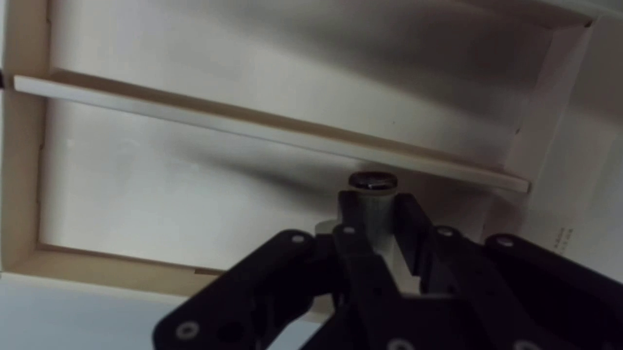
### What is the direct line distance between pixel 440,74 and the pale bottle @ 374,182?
7.6 cm

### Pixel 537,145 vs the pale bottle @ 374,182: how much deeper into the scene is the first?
2.8 cm

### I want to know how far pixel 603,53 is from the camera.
18.4 cm

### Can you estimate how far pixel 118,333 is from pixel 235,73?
16.8 cm

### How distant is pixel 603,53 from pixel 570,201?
7.9 cm

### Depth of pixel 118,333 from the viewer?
21.3 cm

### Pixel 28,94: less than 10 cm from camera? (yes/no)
no

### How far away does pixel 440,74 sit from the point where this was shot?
19.6 cm

